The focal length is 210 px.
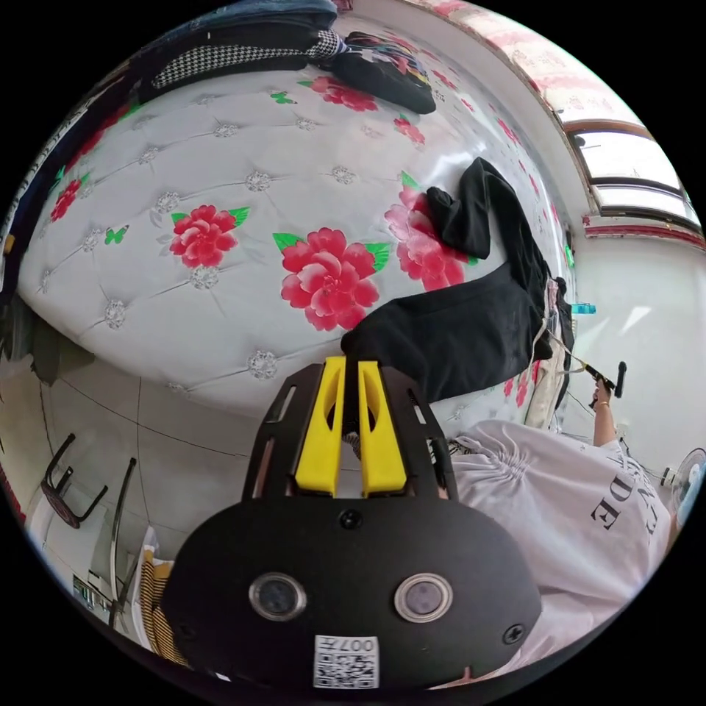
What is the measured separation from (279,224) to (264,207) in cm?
3.2

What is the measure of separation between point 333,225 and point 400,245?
113mm

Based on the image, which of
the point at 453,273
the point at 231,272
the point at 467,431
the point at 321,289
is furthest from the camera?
the point at 467,431

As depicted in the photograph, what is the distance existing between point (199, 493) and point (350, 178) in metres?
1.654

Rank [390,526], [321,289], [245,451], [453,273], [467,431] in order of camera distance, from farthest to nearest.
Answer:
[245,451]
[467,431]
[453,273]
[321,289]
[390,526]

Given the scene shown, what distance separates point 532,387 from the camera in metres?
0.712

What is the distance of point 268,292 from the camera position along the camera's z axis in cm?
22.4

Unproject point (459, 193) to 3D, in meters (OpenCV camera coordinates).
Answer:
(0.237, -0.377, 0.348)

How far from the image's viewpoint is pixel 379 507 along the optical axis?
1.93 inches

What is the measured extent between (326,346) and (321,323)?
2.9 cm

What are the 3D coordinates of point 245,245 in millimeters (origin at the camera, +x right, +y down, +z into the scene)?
(-131, -133, 203)

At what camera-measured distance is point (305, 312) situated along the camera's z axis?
0.247 meters

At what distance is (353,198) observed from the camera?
0.252 metres

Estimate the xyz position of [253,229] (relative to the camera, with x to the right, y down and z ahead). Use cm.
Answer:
(-12.4, -15.5, 20.4)

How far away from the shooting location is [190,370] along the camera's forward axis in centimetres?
19.2

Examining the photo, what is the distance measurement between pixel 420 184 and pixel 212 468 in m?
1.544

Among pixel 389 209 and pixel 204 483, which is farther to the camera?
pixel 204 483

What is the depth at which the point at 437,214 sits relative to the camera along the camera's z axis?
0.306 meters

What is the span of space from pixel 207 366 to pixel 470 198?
0.562m

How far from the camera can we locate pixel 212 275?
0.624 feet

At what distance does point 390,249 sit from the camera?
0.290 meters

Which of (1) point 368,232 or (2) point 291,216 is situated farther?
(1) point 368,232

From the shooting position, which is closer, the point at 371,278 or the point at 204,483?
the point at 371,278
